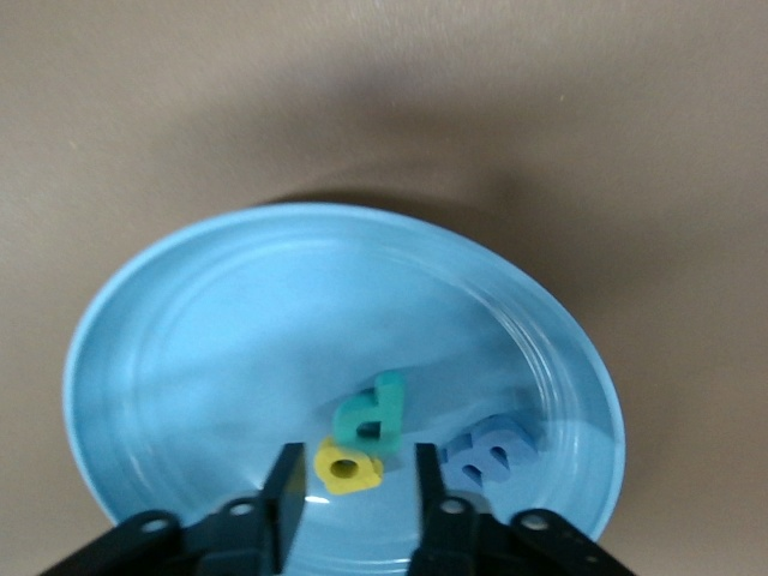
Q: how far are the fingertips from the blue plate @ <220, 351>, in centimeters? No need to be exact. It measures 7 cm.
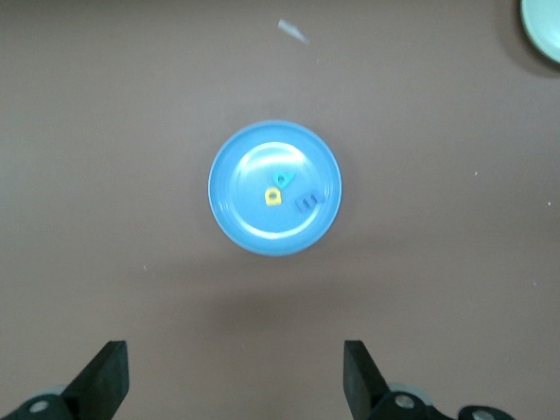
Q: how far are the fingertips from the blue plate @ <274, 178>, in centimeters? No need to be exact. It measures 41 cm.
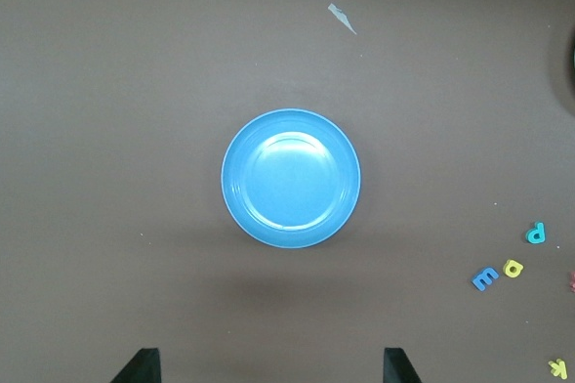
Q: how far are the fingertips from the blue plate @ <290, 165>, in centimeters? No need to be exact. It measures 41 cm.
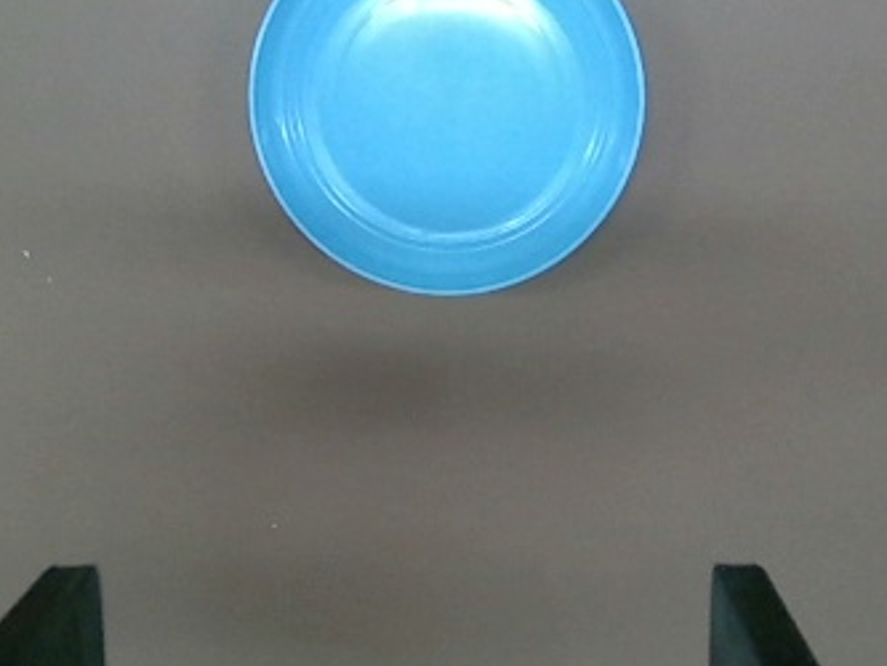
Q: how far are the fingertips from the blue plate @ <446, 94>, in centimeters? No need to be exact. It measures 39 cm.
